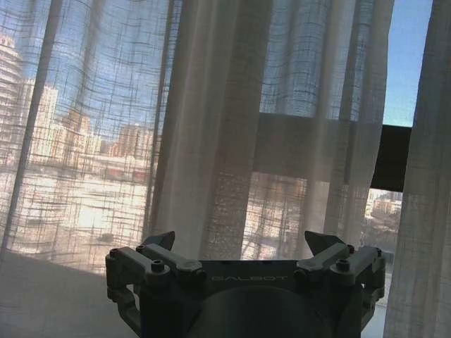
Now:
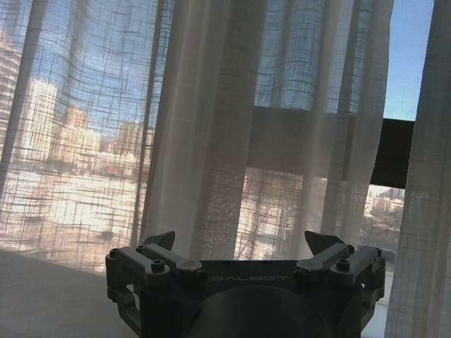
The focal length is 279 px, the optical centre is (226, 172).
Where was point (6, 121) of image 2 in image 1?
[22, 129]
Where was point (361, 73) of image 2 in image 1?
[361, 83]
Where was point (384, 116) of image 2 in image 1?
[383, 123]
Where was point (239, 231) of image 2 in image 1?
[246, 234]
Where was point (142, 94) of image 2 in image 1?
[151, 102]
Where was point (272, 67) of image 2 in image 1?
[276, 78]
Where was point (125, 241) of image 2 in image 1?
[134, 244]
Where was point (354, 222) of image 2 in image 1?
[355, 225]
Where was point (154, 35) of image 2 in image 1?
[163, 47]
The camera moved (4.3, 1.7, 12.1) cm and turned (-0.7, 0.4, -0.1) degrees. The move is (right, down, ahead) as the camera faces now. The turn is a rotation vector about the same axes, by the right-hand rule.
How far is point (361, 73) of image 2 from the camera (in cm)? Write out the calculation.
Match in image 1: (361, 83)
Lens distortion: small
Without the rotation = (361, 83) rotated by (0.7, -0.4, 0.1) degrees = (359, 80)
Parallax in y = 80 - 73 = 7 px, too small to triangulate
Depth by eye ≈ 222.6 cm
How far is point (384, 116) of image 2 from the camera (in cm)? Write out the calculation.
Match in image 1: (383, 123)
Lens distortion: small
Without the rotation = (383, 123) rotated by (0.7, -0.4, 0.1) degrees = (381, 120)
Parallax in y = 120 - 116 = 4 px, too small to triangulate
Depth by eye ≈ 226.4 cm
